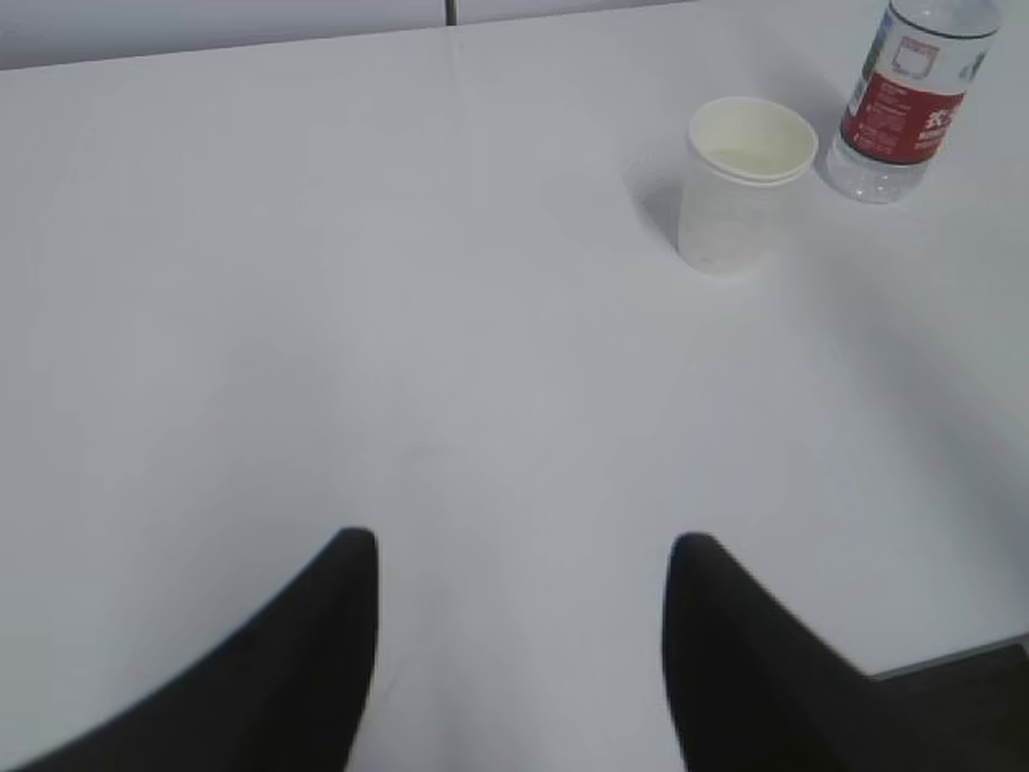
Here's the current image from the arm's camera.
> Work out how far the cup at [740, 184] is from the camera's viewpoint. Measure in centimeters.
approx. 42.2 centimeters
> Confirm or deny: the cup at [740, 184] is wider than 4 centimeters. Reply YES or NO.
YES
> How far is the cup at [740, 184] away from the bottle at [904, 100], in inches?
approx. 5.4 inches
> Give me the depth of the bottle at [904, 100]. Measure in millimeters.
approx. 474 millimeters
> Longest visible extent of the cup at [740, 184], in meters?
approx. 0.101 meters
